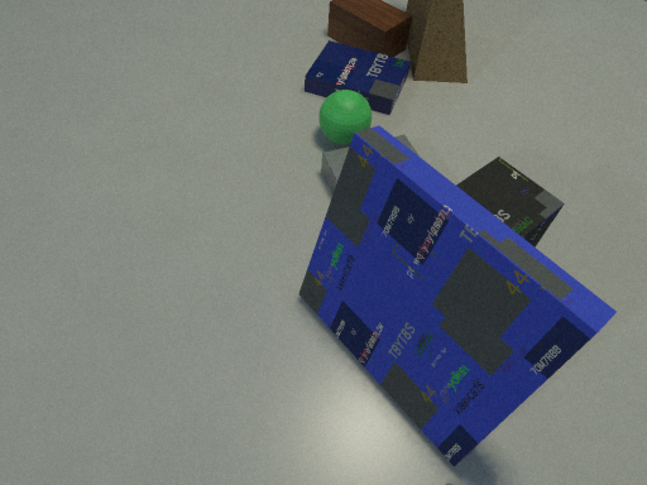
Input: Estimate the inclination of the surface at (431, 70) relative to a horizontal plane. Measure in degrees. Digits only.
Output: 90
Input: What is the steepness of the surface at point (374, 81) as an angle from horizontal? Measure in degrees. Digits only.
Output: 0
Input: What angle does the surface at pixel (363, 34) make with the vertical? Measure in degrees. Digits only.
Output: 0
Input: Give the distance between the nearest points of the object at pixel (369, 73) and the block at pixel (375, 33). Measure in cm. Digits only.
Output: 0.8
